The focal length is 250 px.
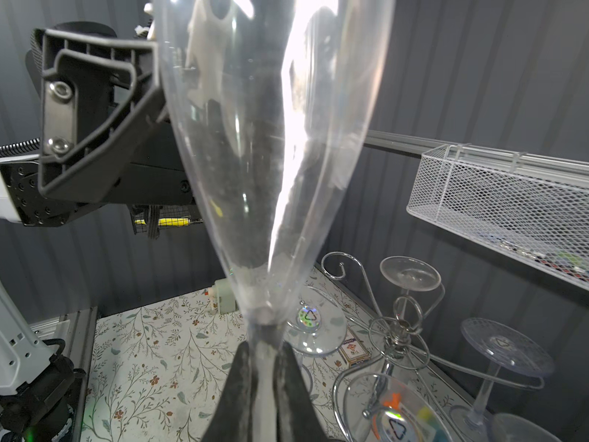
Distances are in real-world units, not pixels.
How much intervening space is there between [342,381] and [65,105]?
22.9cm

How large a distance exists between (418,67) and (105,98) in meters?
0.66

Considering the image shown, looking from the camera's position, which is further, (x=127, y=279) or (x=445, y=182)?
(x=127, y=279)

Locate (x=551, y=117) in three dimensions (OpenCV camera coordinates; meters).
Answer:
(0.393, -0.151, 0.430)

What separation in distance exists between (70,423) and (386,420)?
569 millimetres

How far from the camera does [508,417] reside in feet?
0.71

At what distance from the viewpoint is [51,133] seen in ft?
0.29

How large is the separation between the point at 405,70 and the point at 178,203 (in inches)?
25.45

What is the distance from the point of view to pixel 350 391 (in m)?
0.18

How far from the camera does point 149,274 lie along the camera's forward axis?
2.361ft

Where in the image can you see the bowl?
(270, 153)

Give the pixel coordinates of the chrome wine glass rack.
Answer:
(398, 329)

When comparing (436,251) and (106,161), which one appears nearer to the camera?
(106,161)

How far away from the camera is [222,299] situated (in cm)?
67.6

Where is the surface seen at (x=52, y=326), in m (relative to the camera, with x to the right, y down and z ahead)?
(-0.645, 0.262, 0.590)

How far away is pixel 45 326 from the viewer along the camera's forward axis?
58.7 cm

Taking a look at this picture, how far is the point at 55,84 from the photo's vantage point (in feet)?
0.28

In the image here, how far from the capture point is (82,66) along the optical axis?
88 mm

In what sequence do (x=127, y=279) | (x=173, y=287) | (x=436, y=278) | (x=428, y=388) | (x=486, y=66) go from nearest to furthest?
(x=436, y=278)
(x=486, y=66)
(x=428, y=388)
(x=127, y=279)
(x=173, y=287)
